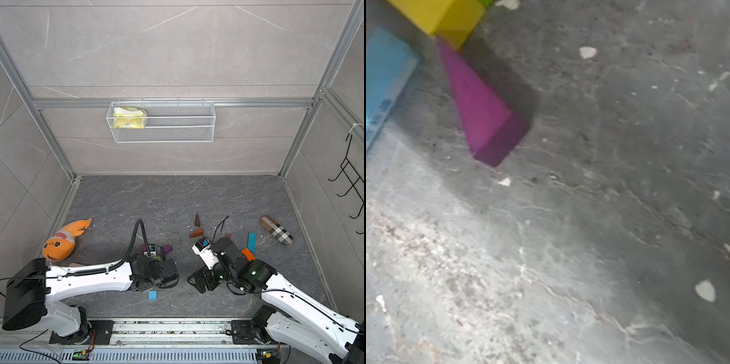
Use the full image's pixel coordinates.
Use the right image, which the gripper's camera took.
The distance from the camera to the spot at pixel (x=387, y=228) is 24 centimeters.
The camera sees the spot at pixel (x=582, y=269) at a depth of 22 centimeters.
Seen from the camera, the spot at pixel (x=472, y=99) lies at a depth of 21 centimeters.
The distance from the camera to the spot at pixel (x=521, y=19) is 24 centimeters.
